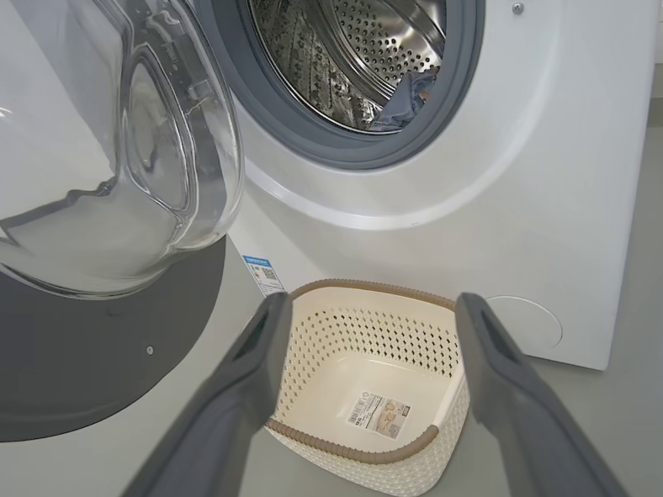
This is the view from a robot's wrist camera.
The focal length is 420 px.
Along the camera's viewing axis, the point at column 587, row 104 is 12.1 in out.
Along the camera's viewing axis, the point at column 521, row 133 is 14.2 in out.
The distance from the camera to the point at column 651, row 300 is 21.7 in.
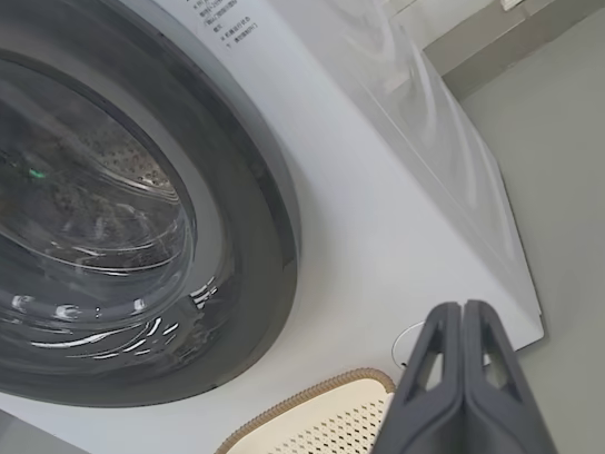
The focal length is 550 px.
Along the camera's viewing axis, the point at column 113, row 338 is 23.6 in out.
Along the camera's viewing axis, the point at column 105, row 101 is 17.3 in out.
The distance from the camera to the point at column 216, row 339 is 21.8 in.
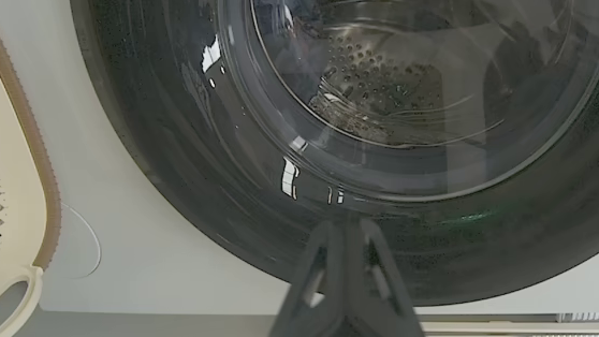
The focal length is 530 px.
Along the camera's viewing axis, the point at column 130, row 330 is 32.7 in out.
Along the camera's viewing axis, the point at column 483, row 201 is 16.0 in out.
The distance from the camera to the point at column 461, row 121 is 16.4 in.
